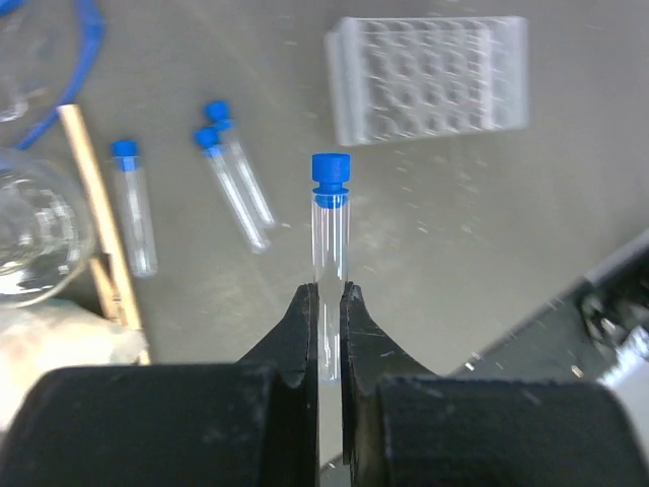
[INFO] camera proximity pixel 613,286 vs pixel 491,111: pixel 491,111
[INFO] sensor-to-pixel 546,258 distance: 14.4 inches
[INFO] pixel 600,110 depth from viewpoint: 14.1 inches
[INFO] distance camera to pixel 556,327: 15.1 inches
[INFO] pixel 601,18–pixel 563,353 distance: 12.2 inches
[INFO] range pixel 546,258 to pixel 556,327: 2.8 inches
